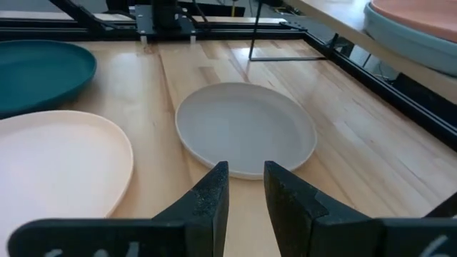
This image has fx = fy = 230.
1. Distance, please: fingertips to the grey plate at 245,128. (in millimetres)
Approx. 218 mm
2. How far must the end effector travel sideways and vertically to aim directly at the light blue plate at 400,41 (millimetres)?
Right by 124 mm / up by 57 mm
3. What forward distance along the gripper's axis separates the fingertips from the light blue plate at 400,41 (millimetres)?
Approx. 95 mm
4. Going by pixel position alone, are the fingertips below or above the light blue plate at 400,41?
Below
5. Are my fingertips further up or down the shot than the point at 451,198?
Up
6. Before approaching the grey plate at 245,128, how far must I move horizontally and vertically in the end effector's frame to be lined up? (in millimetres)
Right by 15 mm / down by 57 mm
